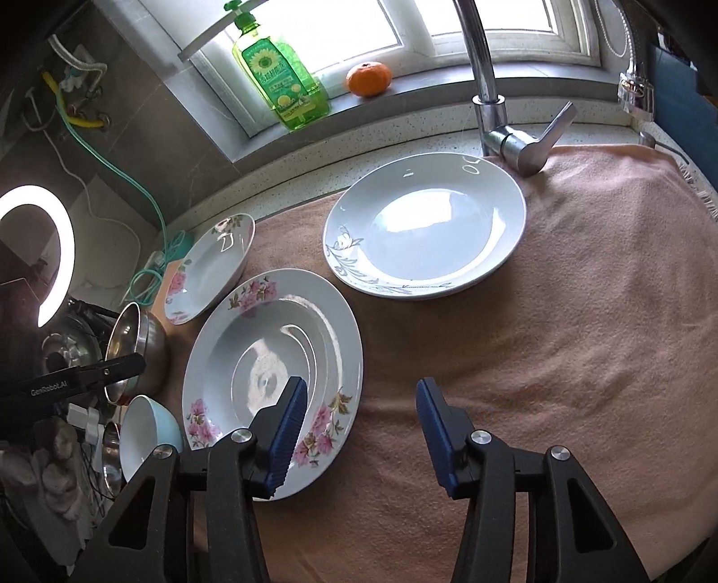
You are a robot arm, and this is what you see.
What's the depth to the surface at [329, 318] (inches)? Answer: About 8.2 inches.
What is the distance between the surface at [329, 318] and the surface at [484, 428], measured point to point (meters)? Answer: About 0.136 meters.
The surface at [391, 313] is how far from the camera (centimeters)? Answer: About 21.4 centimeters.
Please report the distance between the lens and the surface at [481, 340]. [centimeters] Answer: About 17.9 centimeters.
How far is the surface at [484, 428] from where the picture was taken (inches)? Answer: About 6.0 inches.
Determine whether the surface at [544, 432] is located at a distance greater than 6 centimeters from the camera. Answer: Yep.
